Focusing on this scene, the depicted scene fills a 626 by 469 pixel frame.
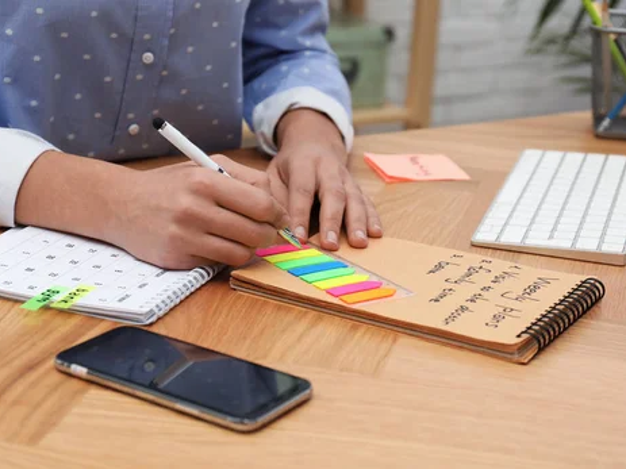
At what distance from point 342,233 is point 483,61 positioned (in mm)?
2249

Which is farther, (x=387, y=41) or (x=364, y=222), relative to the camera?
(x=387, y=41)

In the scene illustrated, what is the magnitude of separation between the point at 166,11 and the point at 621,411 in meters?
0.67

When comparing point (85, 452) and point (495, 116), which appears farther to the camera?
point (495, 116)

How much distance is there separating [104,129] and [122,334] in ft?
1.61

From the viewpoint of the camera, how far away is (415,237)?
0.88 m

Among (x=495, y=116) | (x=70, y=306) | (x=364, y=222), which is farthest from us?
(x=495, y=116)

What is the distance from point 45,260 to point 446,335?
1.08ft

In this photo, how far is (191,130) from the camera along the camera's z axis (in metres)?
1.17

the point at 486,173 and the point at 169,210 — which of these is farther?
the point at 486,173

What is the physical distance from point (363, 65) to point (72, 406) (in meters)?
1.98

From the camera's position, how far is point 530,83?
3.08m

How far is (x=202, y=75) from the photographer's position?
3.69 ft

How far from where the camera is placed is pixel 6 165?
847mm

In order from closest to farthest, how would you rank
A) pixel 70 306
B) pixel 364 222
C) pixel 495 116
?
pixel 70 306 < pixel 364 222 < pixel 495 116

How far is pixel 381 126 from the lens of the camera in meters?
2.99

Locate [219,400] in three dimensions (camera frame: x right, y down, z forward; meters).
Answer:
(-0.06, 0.10, 0.56)

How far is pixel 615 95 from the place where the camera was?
128 cm

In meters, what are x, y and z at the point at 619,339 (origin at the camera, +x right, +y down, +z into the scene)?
(0.22, 0.08, 0.69)

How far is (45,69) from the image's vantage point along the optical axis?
39.5 inches

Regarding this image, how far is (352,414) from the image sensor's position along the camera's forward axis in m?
0.57

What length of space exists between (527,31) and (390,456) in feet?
8.70

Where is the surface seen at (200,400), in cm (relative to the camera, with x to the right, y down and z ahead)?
(-7, 10, 56)
